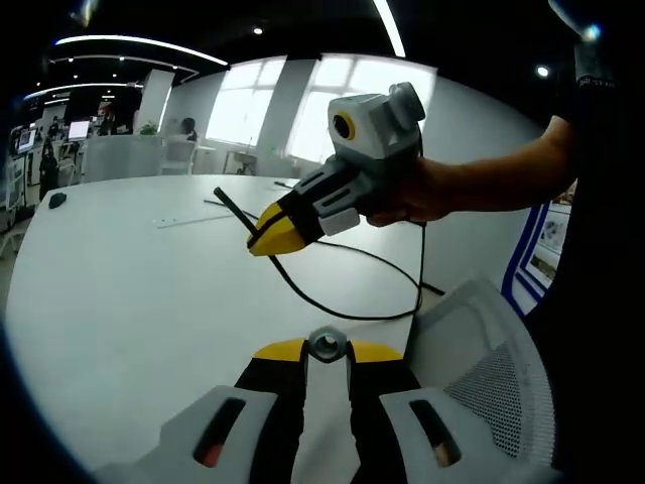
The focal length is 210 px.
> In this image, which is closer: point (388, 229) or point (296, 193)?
point (296, 193)
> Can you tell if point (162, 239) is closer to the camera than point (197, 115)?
yes
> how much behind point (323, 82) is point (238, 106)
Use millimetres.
approximately 810 mm
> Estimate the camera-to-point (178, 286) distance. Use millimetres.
approximately 278 mm
